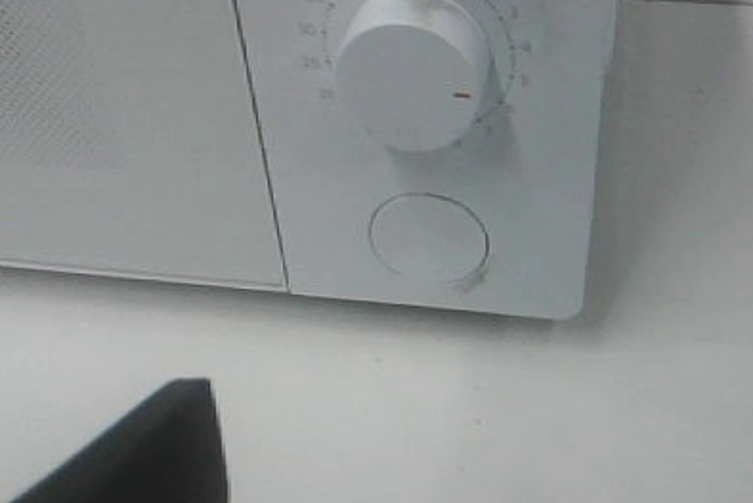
[request] need width of the button seen at (425,241)
[A] 3 cm
[B] 5 cm
[reply] [A]
[request] What's the depth of the button seen at (425,241) in this frame?
[A] 57 cm
[B] 28 cm
[C] 13 cm
[D] 7 cm
[reply] [B]
